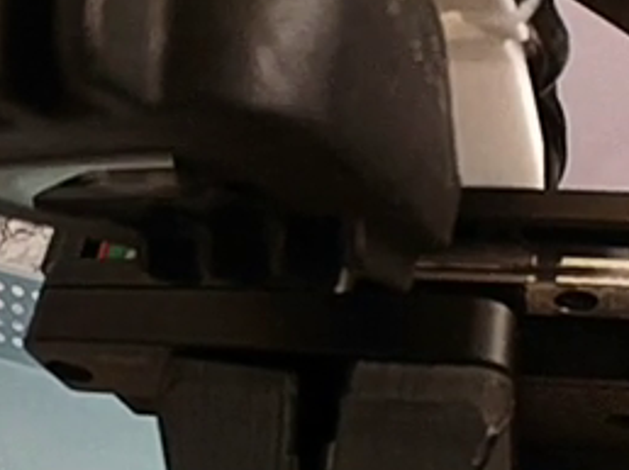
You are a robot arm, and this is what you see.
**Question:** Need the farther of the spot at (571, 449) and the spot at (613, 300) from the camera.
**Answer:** the spot at (571, 449)

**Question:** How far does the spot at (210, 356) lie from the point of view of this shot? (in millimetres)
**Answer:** 108 mm

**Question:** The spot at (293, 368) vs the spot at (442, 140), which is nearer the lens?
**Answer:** the spot at (442, 140)

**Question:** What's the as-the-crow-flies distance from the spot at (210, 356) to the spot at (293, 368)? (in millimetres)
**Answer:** 12 mm

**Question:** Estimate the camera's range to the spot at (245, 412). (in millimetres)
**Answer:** 102 mm

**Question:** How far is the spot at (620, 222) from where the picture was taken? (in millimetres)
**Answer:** 104 mm

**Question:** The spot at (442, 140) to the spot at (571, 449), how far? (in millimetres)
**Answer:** 85 mm

